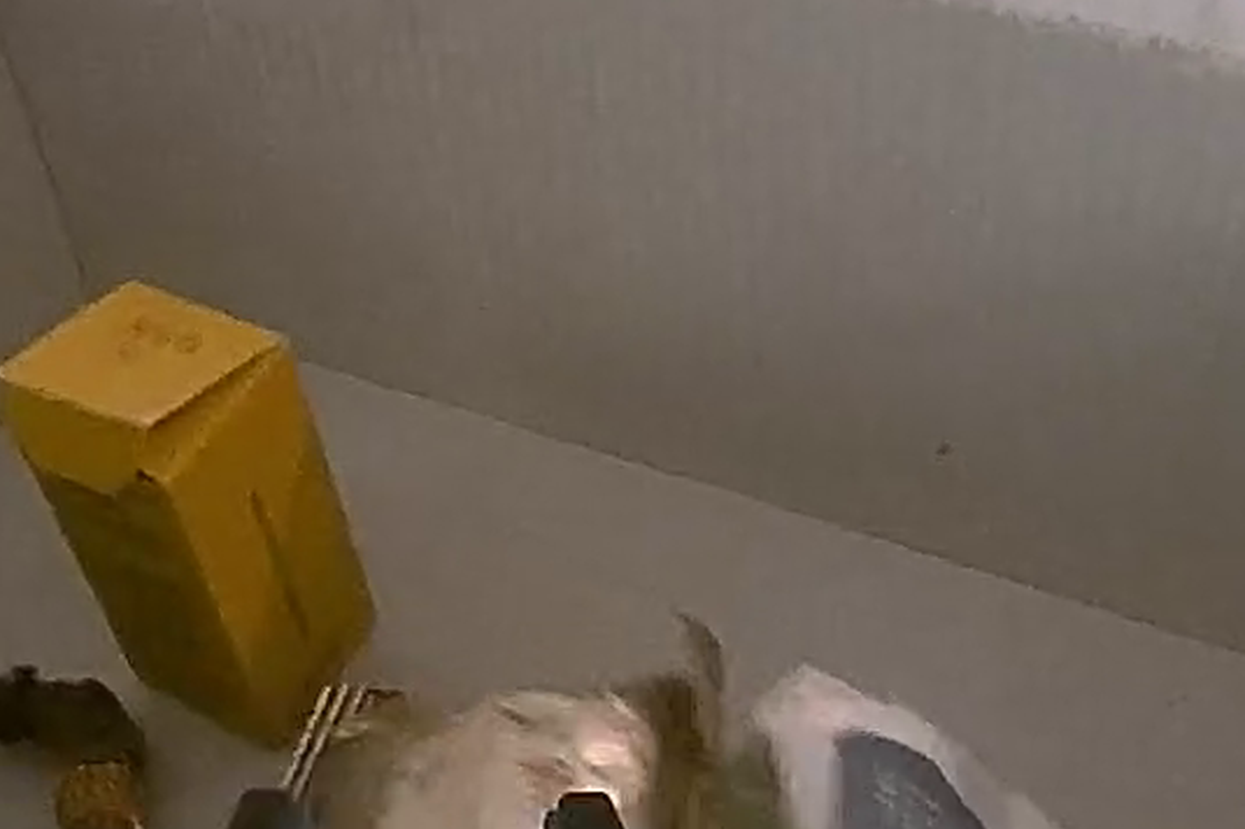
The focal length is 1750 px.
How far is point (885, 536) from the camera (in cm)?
28.5
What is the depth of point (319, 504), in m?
0.266
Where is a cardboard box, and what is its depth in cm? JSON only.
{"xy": [164, 427], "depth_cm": 23.7}
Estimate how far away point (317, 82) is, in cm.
28.6
